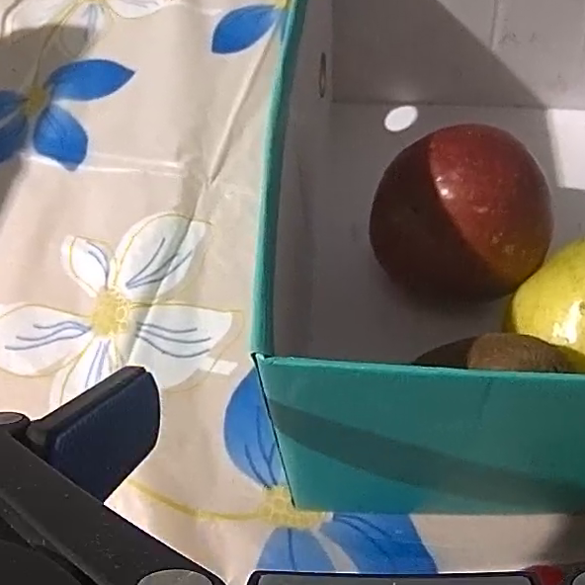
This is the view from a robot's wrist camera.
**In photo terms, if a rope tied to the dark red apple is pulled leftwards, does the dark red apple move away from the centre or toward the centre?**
toward the centre

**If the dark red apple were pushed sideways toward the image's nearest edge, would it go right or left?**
right

